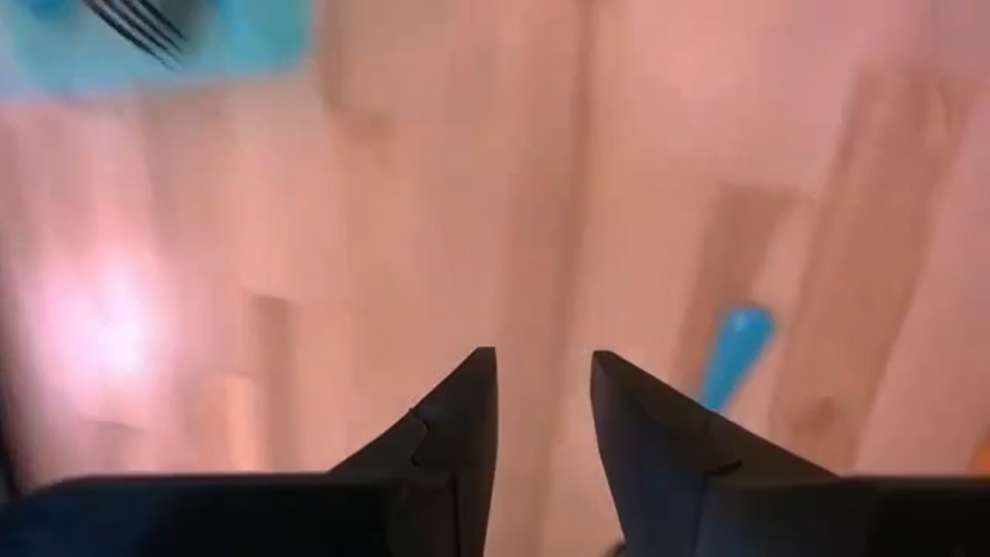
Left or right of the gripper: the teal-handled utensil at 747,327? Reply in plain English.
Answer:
Compared with the jaws, the teal-handled utensil at 747,327 is off to the right.
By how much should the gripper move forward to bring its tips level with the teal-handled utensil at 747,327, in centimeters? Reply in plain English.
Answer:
Along where the gripper points, the separation between its tips and the teal-handled utensil at 747,327 is 10.8 cm.
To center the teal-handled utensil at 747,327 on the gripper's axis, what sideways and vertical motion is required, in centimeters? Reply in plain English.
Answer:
The alignment correction needed for the teal-handled utensil at 747,327 in gripper coordinates is 10.1 cm right and 3.9 cm down.
